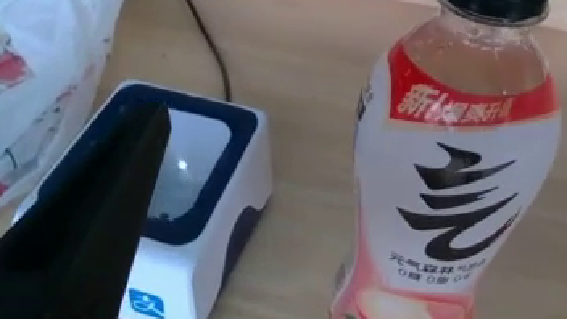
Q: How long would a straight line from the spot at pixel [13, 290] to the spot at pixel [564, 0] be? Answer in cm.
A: 52.6 centimeters
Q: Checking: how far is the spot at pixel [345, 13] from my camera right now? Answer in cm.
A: 51.7 centimeters
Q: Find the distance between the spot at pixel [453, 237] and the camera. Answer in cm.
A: 16.4 centimeters
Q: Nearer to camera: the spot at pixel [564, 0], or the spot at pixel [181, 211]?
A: The spot at pixel [181, 211]
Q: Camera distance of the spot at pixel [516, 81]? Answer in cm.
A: 12.7 centimeters
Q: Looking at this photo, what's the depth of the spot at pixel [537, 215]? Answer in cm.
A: 33.4 centimeters
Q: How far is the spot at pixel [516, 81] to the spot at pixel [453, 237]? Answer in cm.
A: 5.8 centimeters
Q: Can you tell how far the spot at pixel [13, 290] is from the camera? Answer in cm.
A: 7.5 centimeters
